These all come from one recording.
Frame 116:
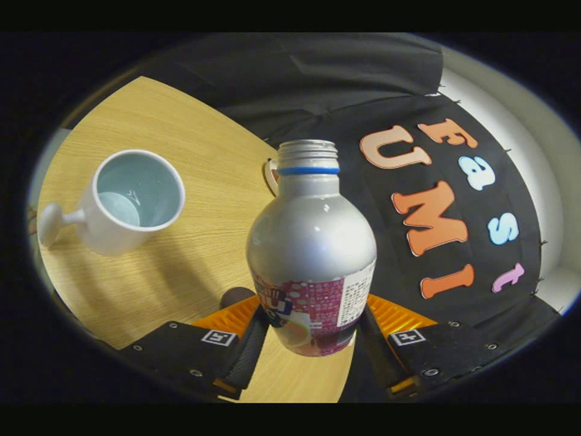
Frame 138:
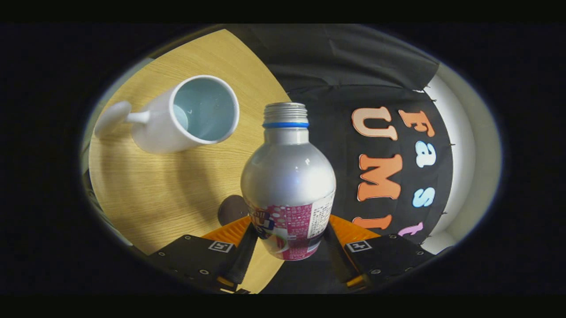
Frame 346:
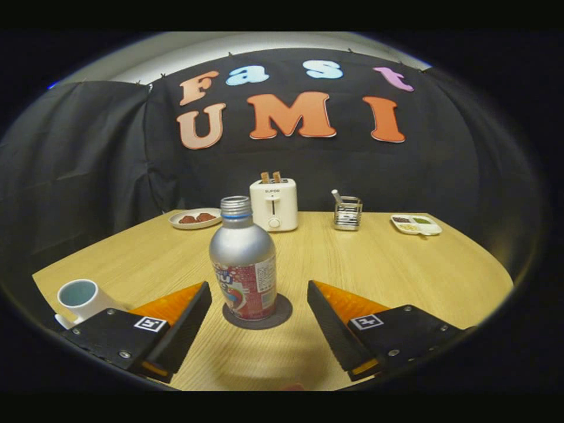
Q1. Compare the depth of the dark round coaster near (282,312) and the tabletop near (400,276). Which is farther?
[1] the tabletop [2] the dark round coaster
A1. [1] the tabletop

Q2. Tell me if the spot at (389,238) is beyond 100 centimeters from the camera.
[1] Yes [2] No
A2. [2] No

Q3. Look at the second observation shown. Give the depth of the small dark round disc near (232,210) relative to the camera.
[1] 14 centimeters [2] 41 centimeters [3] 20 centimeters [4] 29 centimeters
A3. [4] 29 centimeters

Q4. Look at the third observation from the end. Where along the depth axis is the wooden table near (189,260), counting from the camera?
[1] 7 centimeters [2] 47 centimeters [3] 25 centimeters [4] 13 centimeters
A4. [3] 25 centimeters

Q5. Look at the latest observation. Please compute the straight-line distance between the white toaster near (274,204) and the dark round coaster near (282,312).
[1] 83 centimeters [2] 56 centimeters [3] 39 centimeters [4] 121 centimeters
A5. [3] 39 centimeters

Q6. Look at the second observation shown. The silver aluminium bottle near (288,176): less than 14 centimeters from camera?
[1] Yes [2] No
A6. [1] Yes

